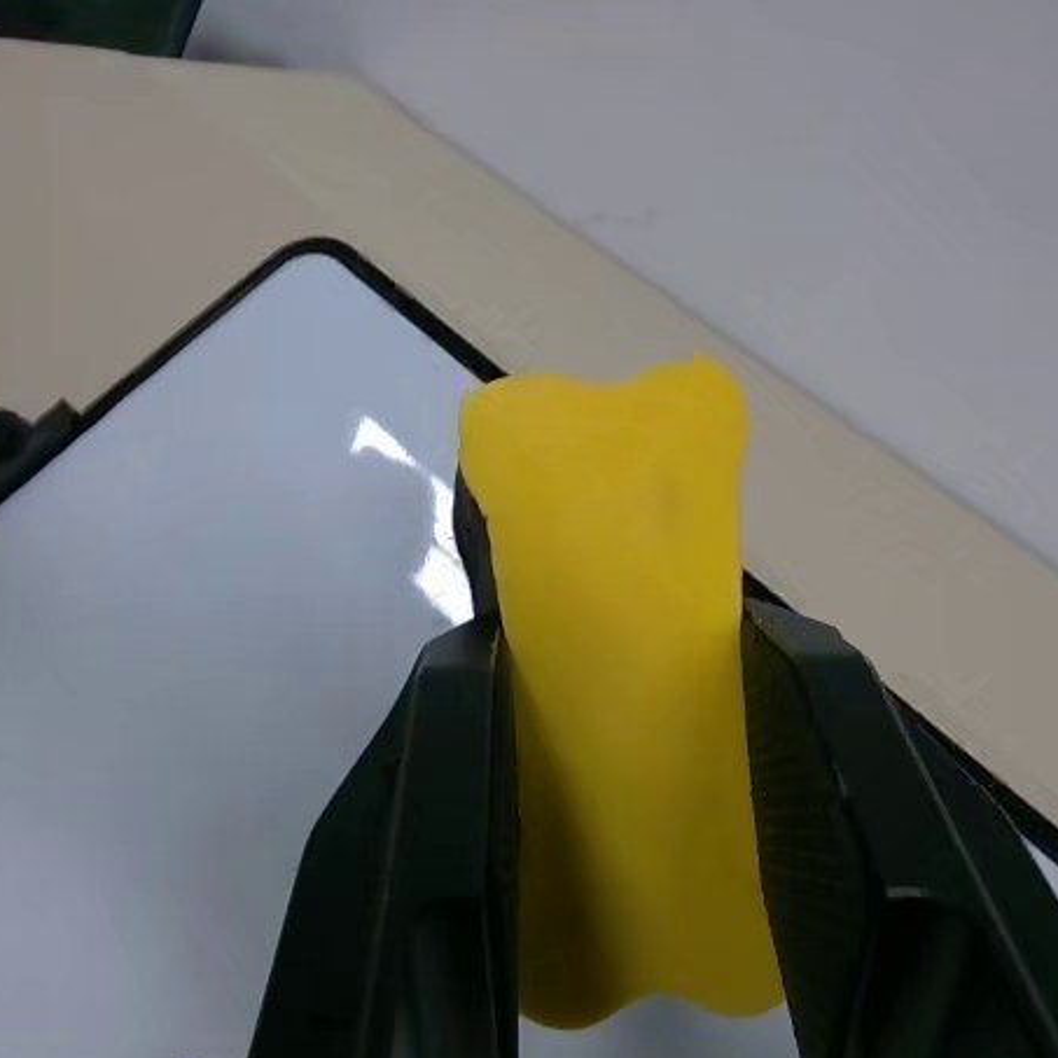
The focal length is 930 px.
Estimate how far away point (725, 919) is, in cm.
8.9
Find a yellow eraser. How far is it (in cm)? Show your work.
Location: (627, 680)
Edge pixels: (598, 384), (645, 999)
Span in the image = sqrt((645 - 598)^2 + (999 - 384)^2) = 617 px
Real span ≈ 6.3 cm
Depth = focal length * real span / span in the image = 930 * 6.3 / 617 = 9.5 cm
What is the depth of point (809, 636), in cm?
8.4
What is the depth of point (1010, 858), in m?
0.065
